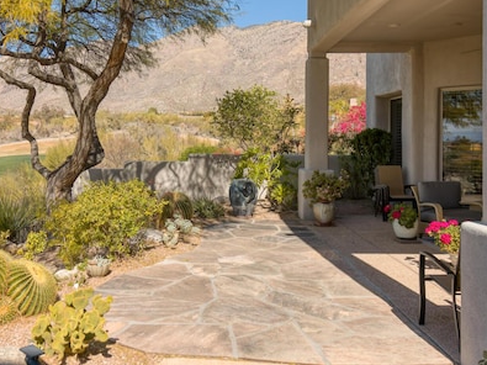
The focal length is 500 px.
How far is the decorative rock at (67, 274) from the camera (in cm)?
586.7
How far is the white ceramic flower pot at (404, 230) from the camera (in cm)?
756.6
